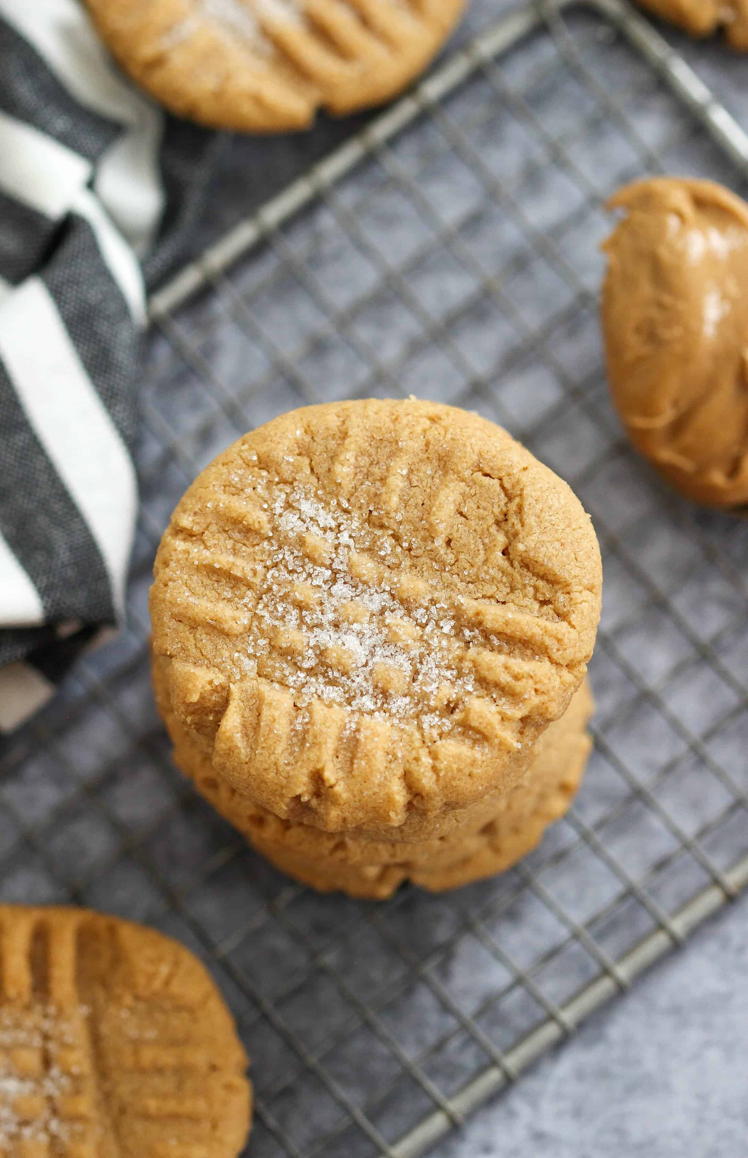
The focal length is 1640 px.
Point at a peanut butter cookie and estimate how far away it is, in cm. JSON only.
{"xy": [373, 612], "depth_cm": 23.8}
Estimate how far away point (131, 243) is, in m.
0.31
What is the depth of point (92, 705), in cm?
30.6
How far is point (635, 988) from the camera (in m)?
0.29
